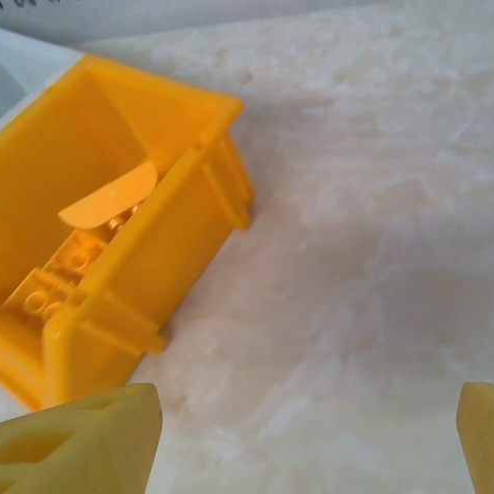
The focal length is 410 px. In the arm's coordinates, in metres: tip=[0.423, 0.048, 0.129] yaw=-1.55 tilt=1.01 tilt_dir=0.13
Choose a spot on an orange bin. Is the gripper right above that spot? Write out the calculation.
Orange bin: pixel (157, 263)
Going straight down, the gripper lands at: (347, 453)
Offset right in the image ≈ -0.085 m
Offset up in the image ≈ 0.081 m
Image right, in the arm's axes = (cos(yaw), sin(yaw)) = (cos(-1.55), sin(-1.55)) = (0.021, -1.000)
Image up, in the arm's axes = (-sin(yaw), cos(yaw)) = (1.000, 0.021)
Move = offset right × image right + offset up × image up = -0.085 × (0.021, -1.000) + 0.081 × (1.000, 0.021) = (0.079, 0.087) m
Target = tip + move = (0.423, 0.048) + (0.079, 0.087) = (0.502, 0.135) m
Distance to move = √(0.079² + 0.087²) = 0.118 m
Lined up (within 0.02 m)? 0.118 ≥ 0.02, so no
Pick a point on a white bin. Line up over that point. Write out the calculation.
White bin: pixel (14, 57)
Going straight down, the gripper lands at: (347, 453)
Offset right in the image ≈ -0.207 m
Offset up in the image ≈ 0.236 m
Image right, in the arm's axes = (cos(yaw), sin(yaw)) = (cos(-1.55), sin(-1.55)) = (0.021, -1.000)
Image up, in the arm's axes = (-sin(yaw), cos(yaw)) = (1.000, 0.021)
Move = offset right × image right + offset up × image up = -0.207 × (0.021, -1.000) + 0.236 × (1.000, 0.021) = (0.232, 0.212) m
Target = tip + move = (0.423, 0.048) + (0.232, 0.212) = (0.655, 0.260) m
Distance to move = √(0.232² + 0.212²) = 0.314 m
Lined up before moving (within 0.02 m)? 0.314 ≥ 0.02, so no
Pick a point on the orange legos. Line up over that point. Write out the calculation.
Orange legos: pixel (70, 256)
Going straight down, the gripper lands at: (347, 453)
Offset right in the image ≈ -0.159 m
Offset up in the image ≈ 0.105 m
Image right, in the arm's axes = (cos(yaw), sin(yaw)) = (cos(-1.55), sin(-1.55)) = (0.021, -1.000)
Image up, in the arm's axes = (-sin(yaw), cos(yaw)) = (1.000, 0.021)
Move = offset right × image right + offset up × image up = -0.159 × (0.021, -1.000) + 0.105 × (1.000, 0.021) = (0.102, 0.161) m
Target = tip + move = (0.423, 0.048) + (0.102, 0.161) = (0.525, 0.209) m
Distance to move = √(0.102² + 0.161²) = 0.191 m
Lined up before moving (within 0.02 m)? 0.191 ≥ 0.02, so no
